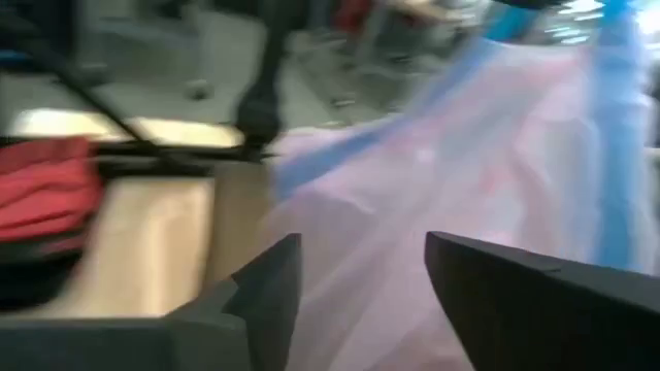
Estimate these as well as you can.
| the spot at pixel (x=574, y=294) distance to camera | 5.4 cm |
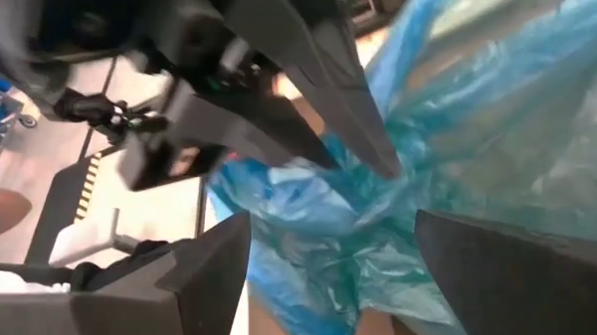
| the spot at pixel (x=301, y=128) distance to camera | 14.4 cm |
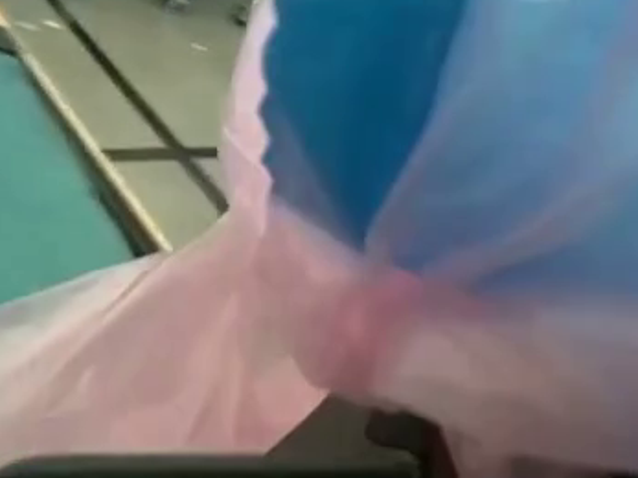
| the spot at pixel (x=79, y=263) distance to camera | 49.6 cm |
